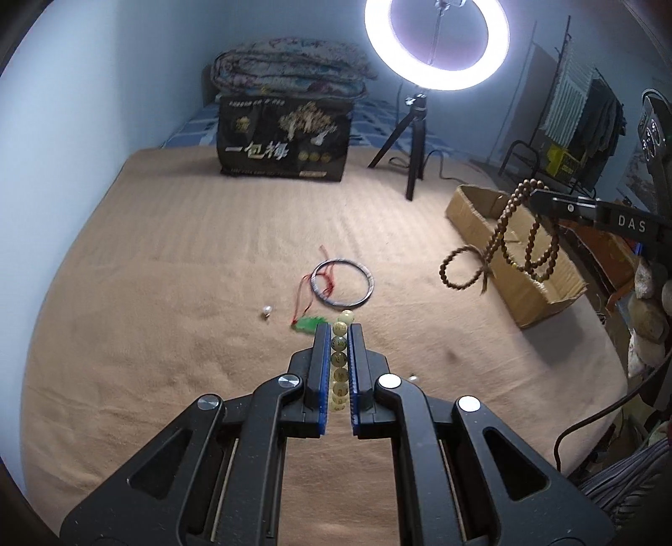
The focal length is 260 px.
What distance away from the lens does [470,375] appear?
0.230 meters

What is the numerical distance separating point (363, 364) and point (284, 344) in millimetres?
158

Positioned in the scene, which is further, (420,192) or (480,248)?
(420,192)

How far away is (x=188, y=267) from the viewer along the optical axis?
10.60 inches

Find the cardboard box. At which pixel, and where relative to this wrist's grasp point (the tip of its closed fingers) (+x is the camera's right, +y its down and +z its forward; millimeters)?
(525, 303), offset (246, 14, 139)

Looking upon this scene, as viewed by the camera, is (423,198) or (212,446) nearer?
(212,446)

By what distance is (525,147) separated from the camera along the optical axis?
1569 millimetres

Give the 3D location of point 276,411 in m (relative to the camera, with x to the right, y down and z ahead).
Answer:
(-0.017, 0.042, 0.064)

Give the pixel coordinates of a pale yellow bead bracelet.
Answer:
(339, 360)

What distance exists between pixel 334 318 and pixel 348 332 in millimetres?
148

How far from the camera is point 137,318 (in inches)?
8.27

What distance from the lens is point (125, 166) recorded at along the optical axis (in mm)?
393

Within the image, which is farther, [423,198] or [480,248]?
[423,198]

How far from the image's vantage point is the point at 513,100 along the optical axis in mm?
1461

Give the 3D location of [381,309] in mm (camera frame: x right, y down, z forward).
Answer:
(49, 48, 276)

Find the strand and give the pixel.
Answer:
[495, 248]

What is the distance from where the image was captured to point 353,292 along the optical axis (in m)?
0.286

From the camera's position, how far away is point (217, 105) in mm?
881

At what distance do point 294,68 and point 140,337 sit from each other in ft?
3.696

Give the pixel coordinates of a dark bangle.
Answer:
(342, 282)

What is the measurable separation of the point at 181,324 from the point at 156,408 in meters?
0.090
